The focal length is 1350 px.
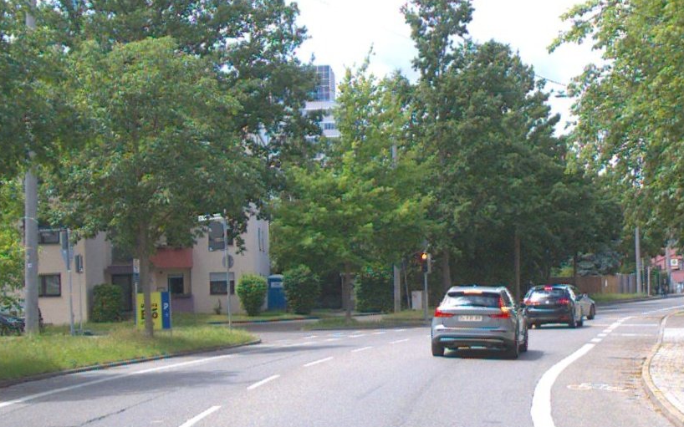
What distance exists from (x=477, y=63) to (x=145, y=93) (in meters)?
37.8

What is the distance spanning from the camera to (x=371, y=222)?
6231 cm

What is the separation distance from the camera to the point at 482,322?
28.2 metres

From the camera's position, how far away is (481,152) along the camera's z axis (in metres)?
69.9

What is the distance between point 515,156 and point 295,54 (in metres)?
12.3

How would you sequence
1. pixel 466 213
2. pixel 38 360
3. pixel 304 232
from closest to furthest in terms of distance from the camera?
pixel 38 360, pixel 304 232, pixel 466 213

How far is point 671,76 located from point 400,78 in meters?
53.1

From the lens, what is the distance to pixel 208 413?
55.0ft

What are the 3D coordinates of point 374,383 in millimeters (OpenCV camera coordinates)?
(516, 2598, 21491)

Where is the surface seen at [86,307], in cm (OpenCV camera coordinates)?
(-1365, 479, 7236)

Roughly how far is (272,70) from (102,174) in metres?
31.5

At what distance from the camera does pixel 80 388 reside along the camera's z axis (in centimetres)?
2292

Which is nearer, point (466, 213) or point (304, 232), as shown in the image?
point (304, 232)

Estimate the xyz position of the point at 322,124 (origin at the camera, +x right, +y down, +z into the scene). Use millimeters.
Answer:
(-923, -4114, 65431)

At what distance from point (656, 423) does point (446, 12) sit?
59116 mm

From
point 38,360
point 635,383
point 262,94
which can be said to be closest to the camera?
point 635,383

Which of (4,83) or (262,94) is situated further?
(262,94)

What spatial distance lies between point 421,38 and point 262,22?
37.5 feet

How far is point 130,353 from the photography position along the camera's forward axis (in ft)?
107

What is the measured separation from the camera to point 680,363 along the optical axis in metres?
27.2

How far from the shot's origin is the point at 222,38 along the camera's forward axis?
6637 centimetres

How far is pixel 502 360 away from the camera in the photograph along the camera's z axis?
27.9m

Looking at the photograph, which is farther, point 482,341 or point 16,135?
point 482,341
